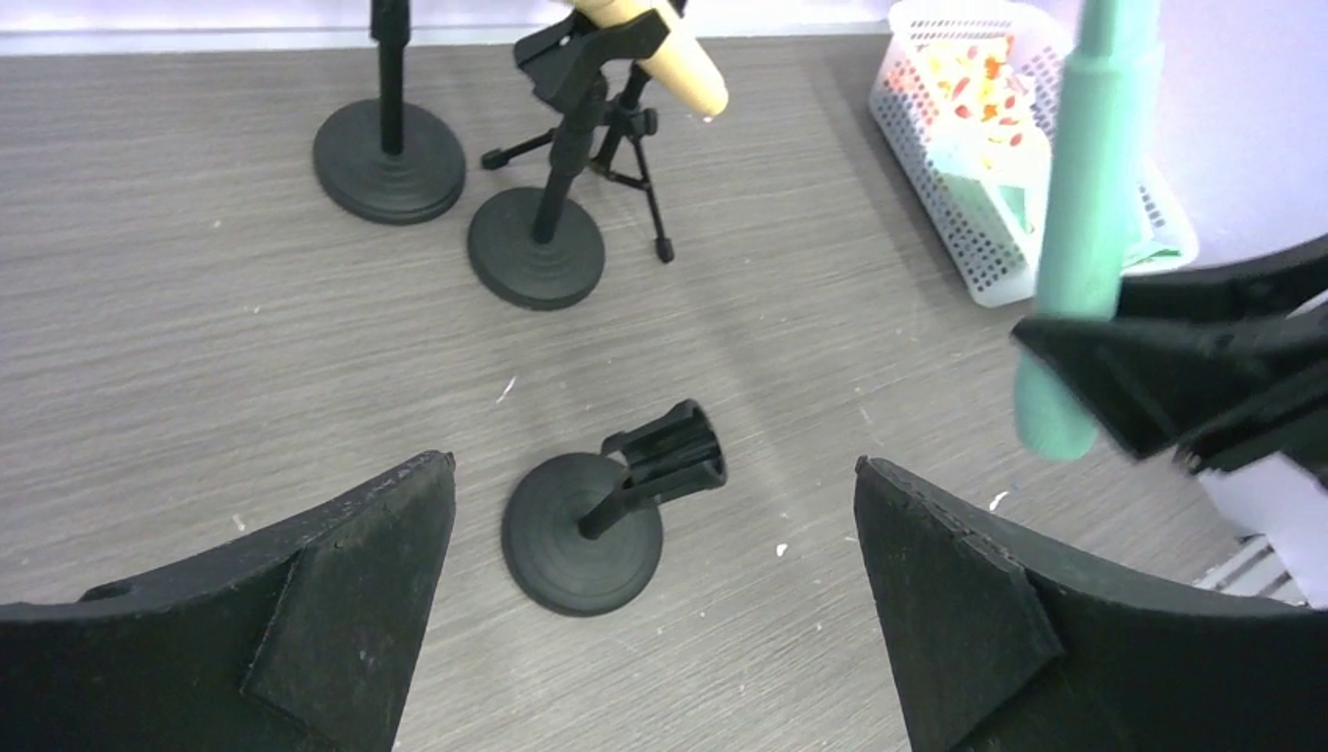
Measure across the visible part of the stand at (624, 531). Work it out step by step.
Real size ≈ 9.6 cm
Endpoints: (591, 455), (647, 583)
Size in pixels = √((647 − 591)² + (583 − 455)²) = 140 px
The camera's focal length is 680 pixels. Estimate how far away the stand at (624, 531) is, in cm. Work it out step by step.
Depth = focal length × real size / size in pixels = 680 × 9.6 / 140 = 46.6 cm
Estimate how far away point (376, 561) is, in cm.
10.8
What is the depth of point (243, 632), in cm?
7.4
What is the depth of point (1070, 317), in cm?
29.9
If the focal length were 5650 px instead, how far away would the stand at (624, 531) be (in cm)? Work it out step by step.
Depth = focal length × real size / size in pixels = 5650 × 9.6 / 140 = 387.4 cm
